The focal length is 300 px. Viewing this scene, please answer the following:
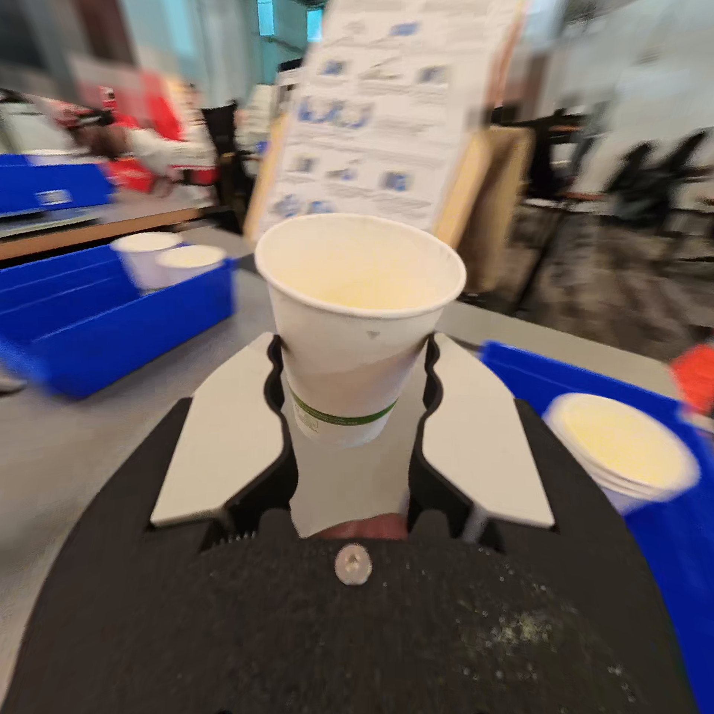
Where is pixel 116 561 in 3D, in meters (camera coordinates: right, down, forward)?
(-0.042, 0.036, 0.053)

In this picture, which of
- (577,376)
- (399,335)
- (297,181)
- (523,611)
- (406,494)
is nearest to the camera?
(523,611)

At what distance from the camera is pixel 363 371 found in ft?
0.410

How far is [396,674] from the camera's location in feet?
0.127

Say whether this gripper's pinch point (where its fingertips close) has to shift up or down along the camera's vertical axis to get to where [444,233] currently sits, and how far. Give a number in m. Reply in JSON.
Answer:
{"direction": "up", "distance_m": 0.160}

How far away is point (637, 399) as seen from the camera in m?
0.335

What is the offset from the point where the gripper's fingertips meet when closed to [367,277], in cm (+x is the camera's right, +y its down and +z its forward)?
(0.6, -3.5, 2.5)

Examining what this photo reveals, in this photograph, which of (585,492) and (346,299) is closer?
(585,492)

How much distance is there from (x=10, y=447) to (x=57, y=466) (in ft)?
0.218

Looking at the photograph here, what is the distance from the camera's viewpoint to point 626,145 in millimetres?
4433

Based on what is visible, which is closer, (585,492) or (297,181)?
(585,492)

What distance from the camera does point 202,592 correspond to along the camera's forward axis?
46 mm

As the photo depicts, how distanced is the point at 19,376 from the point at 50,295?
13.9 centimetres

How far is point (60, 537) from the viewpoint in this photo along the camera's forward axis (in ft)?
0.857

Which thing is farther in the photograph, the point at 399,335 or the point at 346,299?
the point at 346,299

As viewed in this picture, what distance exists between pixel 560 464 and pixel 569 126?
1.943m

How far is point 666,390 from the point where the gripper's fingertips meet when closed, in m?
0.628

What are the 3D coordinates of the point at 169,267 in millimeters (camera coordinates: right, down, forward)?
(-282, -135, 451)

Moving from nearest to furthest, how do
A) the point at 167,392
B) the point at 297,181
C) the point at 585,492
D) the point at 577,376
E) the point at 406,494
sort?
the point at 585,492 < the point at 406,494 < the point at 577,376 < the point at 167,392 < the point at 297,181

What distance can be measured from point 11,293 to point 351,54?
605 mm

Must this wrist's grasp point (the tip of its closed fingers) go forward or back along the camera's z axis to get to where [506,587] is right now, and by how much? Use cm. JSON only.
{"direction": "back", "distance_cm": 9.7}

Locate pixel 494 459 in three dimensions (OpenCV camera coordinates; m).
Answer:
(0.033, 0.024, 0.071)

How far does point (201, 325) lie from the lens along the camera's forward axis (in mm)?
503

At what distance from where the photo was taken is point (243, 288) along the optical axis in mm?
651

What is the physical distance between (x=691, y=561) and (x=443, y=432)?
32.4 cm

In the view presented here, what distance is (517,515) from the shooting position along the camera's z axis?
0.060 m

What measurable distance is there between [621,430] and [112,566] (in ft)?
1.053
